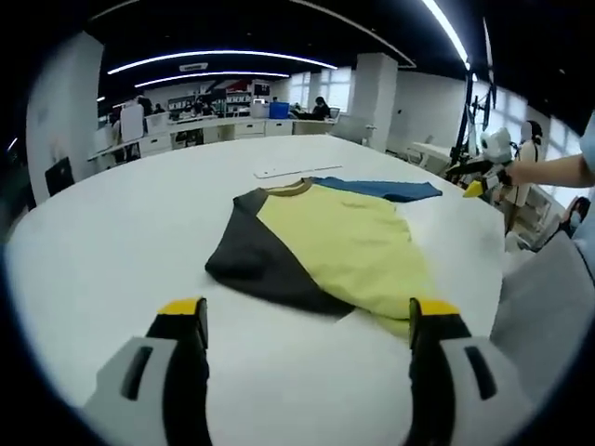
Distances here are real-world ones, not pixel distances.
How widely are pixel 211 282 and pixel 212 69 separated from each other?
6.683 m

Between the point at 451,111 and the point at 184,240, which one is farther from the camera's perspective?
the point at 451,111

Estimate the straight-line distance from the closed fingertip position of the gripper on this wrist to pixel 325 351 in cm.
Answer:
8.9

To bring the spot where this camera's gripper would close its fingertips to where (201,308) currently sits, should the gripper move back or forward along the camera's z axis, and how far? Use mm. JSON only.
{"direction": "back", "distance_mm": 37}

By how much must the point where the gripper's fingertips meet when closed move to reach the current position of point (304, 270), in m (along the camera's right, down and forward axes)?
(0.000, 0.012, 0.109)

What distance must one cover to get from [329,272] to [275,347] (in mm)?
111

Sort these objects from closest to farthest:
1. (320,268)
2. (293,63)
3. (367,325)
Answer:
(367,325) → (320,268) → (293,63)

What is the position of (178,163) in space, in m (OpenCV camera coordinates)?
(-0.464, -0.202, 0.586)

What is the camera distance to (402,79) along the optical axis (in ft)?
11.978

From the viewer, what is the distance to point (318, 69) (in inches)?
198.93

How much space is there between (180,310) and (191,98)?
6.953 metres

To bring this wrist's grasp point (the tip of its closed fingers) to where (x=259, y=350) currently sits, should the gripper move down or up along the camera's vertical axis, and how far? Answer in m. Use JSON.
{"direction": "down", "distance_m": 0.078}

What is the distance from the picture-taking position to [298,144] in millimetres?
873

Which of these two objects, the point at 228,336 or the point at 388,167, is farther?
the point at 388,167

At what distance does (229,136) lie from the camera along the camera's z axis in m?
2.226

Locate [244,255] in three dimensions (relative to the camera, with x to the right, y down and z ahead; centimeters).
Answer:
(-7.8, 4.6, 23.8)

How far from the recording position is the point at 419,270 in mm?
230

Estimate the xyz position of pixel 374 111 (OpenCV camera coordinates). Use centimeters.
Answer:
(145.2, -229.3, 356.3)

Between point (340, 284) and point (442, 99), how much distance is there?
5.153 metres

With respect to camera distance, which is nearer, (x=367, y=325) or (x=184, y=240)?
(x=367, y=325)

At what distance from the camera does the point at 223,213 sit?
0.344 metres

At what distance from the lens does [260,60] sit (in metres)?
4.377

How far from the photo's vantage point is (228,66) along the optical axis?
434.4 cm

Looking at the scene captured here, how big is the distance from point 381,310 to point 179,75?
6703 mm

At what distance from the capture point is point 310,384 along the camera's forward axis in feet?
0.424

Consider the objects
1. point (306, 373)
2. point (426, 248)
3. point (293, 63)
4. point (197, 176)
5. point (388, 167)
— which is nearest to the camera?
point (306, 373)

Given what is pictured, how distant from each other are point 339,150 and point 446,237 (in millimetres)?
637
